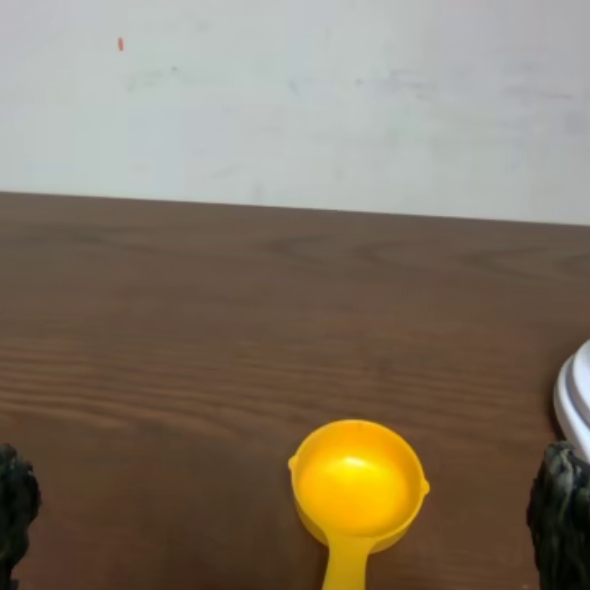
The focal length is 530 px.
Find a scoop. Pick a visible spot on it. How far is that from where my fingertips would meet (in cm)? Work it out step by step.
Where the fingertips would meet: pixel (284, 484), depth ≈ 9.5 cm
Scoop: pixel (359, 484), depth ≈ 28.1 cm
Ahead = object depth - fingertip depth = 28.1 - 9.5 = 18.6 cm
Right of the fingertips ≈ 3.8 cm
Down from the fingertips ≈ 6.6 cm
Total distance = sqrt(ahead^2 + right^2 + down^2) = sqrt(18.6^2 + 3.8^2 + 6.6^2) = 20.1 cm
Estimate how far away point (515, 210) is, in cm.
60.5
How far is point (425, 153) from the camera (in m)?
0.576
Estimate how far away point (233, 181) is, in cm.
60.0
